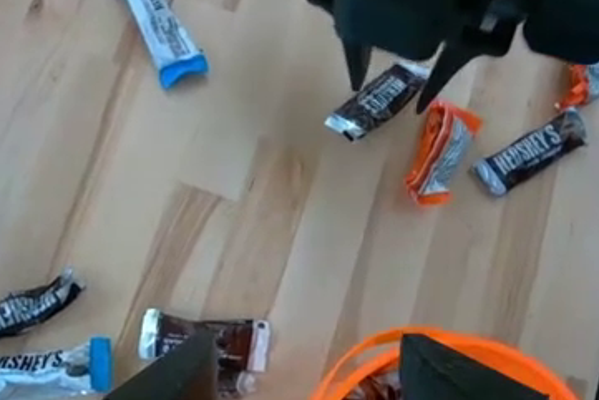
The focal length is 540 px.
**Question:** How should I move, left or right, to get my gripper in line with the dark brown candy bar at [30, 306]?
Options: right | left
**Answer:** left

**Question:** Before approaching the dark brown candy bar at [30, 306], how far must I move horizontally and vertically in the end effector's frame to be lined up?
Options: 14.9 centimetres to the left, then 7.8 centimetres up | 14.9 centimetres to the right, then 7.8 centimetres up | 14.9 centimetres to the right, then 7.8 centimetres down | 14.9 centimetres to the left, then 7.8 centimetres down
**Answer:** 14.9 centimetres to the left, then 7.8 centimetres down

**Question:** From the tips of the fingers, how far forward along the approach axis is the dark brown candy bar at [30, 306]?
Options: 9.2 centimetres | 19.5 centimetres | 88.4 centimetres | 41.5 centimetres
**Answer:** 19.5 centimetres

